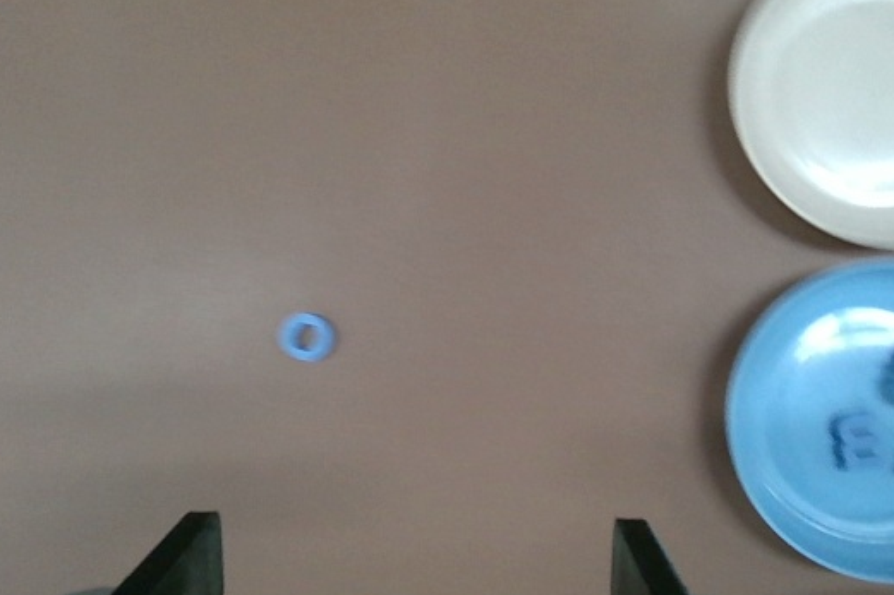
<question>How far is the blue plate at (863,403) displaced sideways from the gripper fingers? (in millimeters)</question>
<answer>right by 264</answer>
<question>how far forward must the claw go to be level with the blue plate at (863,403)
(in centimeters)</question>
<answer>25.0</answer>
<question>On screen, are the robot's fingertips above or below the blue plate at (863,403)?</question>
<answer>below</answer>
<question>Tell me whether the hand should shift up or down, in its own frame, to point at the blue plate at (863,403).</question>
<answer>down</answer>
